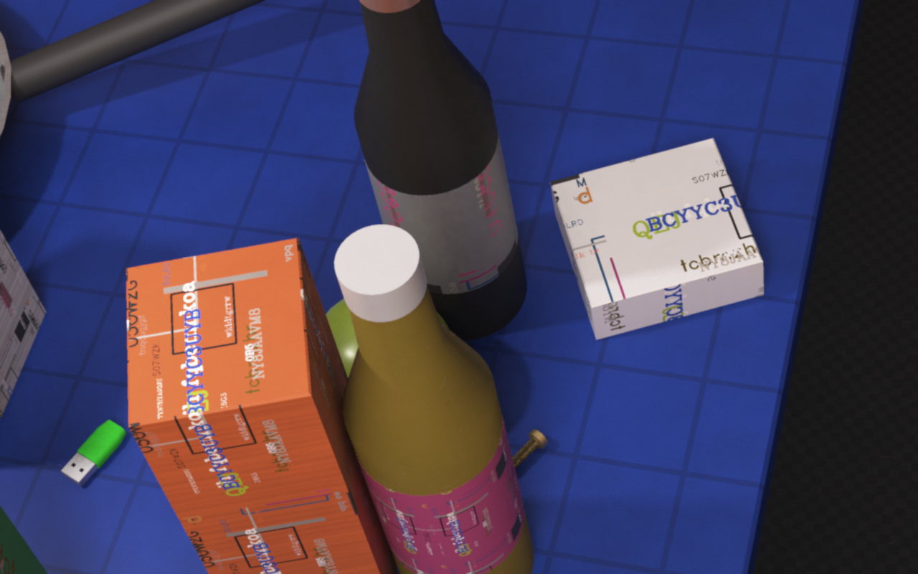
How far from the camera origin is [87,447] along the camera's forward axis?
0.914m

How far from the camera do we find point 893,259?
202.9 cm

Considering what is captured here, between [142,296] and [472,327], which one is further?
[472,327]

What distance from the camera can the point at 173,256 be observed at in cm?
98.1

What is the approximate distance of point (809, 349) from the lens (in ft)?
6.497

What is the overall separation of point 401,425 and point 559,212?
0.778ft

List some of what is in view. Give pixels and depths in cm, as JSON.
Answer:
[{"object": "box", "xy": [657, 238], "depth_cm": 91.0}]

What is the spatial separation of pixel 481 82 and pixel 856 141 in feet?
4.489

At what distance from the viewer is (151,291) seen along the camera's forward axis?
716 mm

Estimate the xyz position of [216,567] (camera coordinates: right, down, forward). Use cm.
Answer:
(-9.7, 11.2, 77.4)

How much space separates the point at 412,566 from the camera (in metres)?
0.810

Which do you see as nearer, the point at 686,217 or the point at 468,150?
the point at 468,150

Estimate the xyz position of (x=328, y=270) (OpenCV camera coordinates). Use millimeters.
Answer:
(-65, -8, 962)

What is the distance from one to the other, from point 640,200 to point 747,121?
0.091m

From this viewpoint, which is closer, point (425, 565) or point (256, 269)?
point (256, 269)

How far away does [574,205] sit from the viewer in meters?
0.928

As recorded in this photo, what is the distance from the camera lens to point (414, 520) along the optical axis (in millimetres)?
769

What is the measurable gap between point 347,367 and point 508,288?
0.096 m
